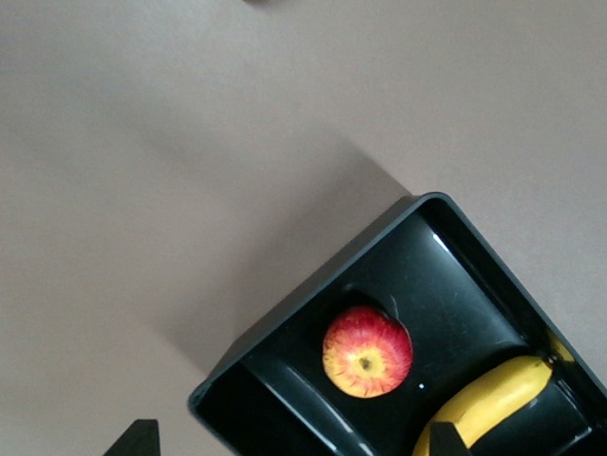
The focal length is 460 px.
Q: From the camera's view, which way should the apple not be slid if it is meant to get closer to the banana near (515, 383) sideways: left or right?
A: left
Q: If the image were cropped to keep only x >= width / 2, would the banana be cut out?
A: no
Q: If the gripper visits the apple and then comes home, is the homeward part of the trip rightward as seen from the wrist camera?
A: no
